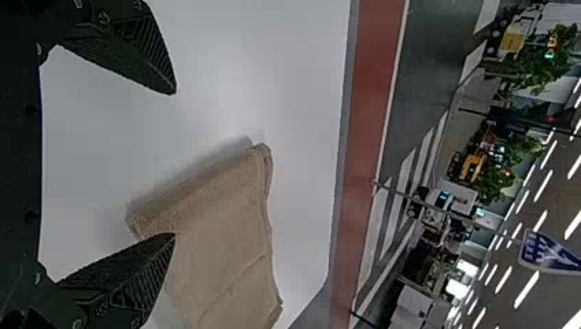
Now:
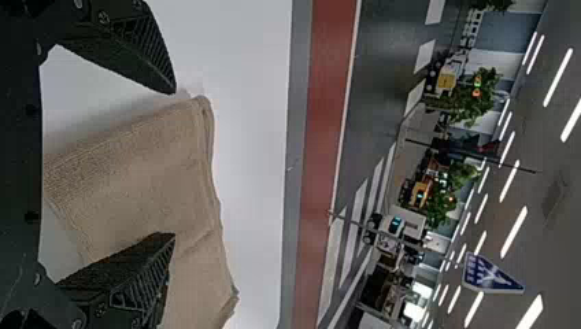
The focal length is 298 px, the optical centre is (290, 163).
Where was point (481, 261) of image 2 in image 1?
[543, 239]
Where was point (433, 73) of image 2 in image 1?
[497, 33]
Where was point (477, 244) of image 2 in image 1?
[535, 224]
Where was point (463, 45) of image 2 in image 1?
[537, 0]
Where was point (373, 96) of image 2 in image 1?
[426, 59]
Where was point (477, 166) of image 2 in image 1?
[542, 139]
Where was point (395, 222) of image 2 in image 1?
[443, 196]
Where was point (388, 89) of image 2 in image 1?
[442, 53]
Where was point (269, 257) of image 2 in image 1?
[320, 208]
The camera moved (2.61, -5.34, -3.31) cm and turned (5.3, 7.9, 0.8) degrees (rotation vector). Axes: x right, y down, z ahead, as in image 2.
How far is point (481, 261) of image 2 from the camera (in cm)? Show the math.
Match in image 1: (543, 239)
Lens distortion: small
Corrected for the turn = (543, 239) rotated by (-5.3, -7.9, -0.8) degrees = (486, 257)
Parallax in x = 486 - 481 = 5 px, too small to triangulate
Depth by eye ≈ 301.4 cm
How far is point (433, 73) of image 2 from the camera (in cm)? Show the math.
Match in image 1: (497, 33)
Lens distortion: small
Corrected for the turn = (497, 33) rotated by (-5.3, -7.9, -0.8) degrees = (434, 71)
Parallax in y = 71 - 73 = -2 px, too small to triangulate
Depth by eye ≈ 807.4 cm
